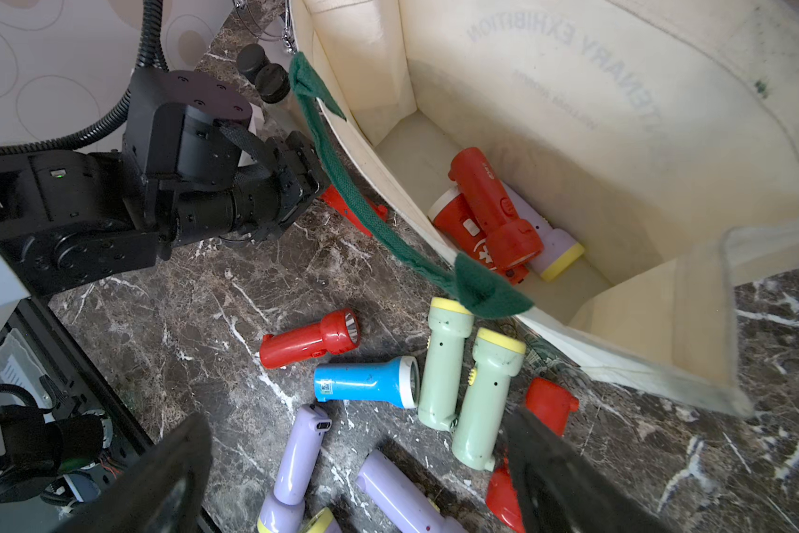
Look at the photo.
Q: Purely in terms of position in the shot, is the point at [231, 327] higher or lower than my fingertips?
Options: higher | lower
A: higher
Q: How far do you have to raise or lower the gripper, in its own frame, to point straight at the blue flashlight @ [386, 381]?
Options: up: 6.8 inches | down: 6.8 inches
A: down: 6.8 inches
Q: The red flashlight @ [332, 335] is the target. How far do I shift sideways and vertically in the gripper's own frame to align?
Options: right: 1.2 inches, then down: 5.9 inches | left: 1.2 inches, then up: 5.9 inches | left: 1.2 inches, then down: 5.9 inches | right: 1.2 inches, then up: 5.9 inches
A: left: 1.2 inches, then down: 5.9 inches
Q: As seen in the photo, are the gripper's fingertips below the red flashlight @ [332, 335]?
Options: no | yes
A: yes
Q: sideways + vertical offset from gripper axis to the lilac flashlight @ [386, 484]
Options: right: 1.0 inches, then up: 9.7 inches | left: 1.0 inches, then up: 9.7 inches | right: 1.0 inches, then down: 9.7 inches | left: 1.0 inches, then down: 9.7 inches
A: right: 1.0 inches, then down: 9.7 inches
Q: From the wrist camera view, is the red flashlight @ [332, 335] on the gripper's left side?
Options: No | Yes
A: Yes
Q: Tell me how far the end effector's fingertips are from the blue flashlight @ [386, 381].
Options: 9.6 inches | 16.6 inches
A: 9.6 inches
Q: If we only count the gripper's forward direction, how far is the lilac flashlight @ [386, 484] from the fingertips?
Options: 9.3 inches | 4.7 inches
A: 4.7 inches
